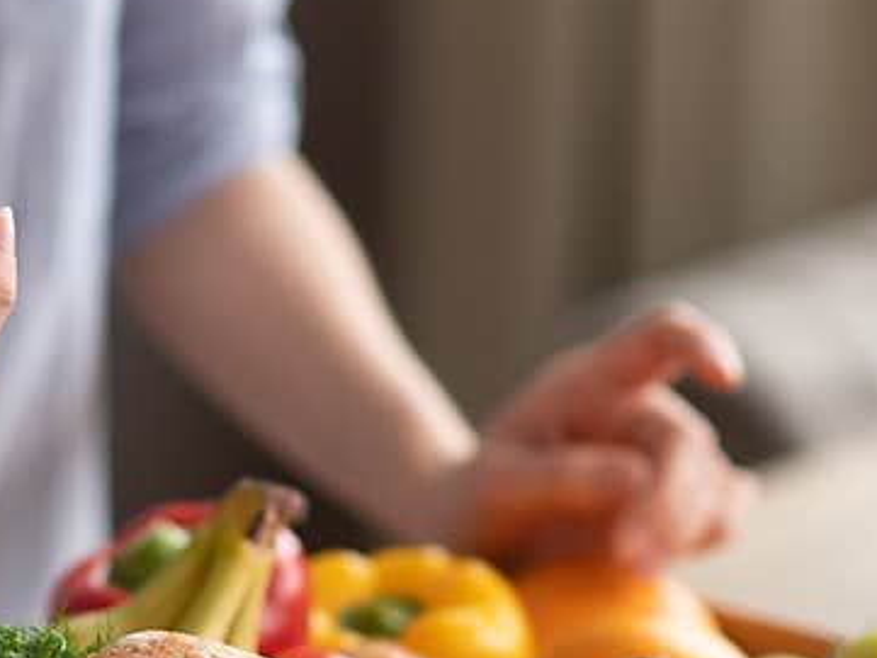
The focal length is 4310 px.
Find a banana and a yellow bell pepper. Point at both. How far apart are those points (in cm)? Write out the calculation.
Banana: pixel (207, 576), depth ≈ 153.5 cm
Yellow bell pepper: pixel (423, 608), depth ≈ 170.2 cm
Offset in the image plane ≈ 9.1 cm
Depth offset = 170.2 - 153.5 = 16.7 cm
Total distance = sqrt(offset in the image plane^2 + depth offset^2) = sqrt(9.1^2 + 16.7^2) = 19.0 cm
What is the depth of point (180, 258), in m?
2.083
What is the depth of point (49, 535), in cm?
205.6
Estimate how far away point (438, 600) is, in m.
1.696
